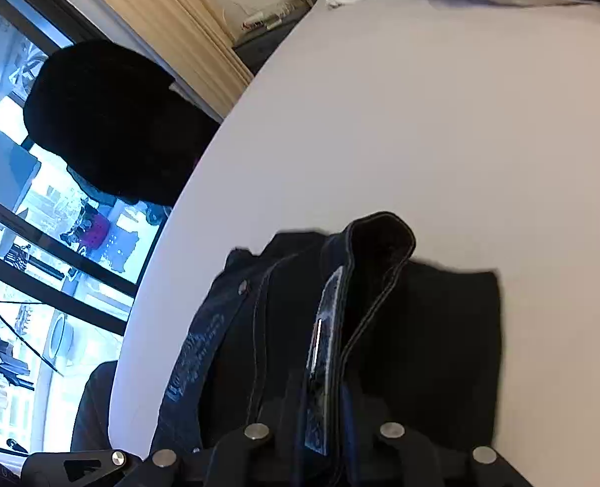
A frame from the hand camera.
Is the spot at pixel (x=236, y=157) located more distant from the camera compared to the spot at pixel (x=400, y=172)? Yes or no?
Yes

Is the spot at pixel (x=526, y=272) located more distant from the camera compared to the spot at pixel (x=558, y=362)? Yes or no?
Yes

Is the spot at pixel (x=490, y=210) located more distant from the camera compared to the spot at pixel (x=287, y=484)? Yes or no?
Yes

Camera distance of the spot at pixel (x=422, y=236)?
263 mm

